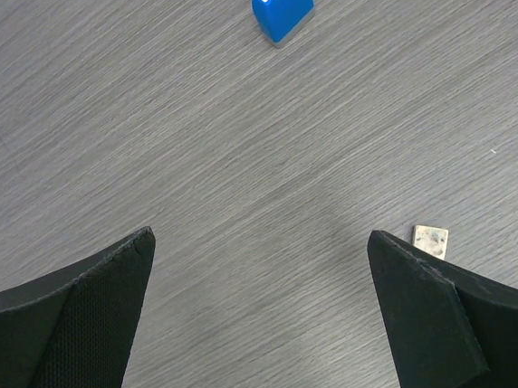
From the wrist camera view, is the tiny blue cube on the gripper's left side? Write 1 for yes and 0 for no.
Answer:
0
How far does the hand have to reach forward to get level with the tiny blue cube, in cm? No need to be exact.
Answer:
18
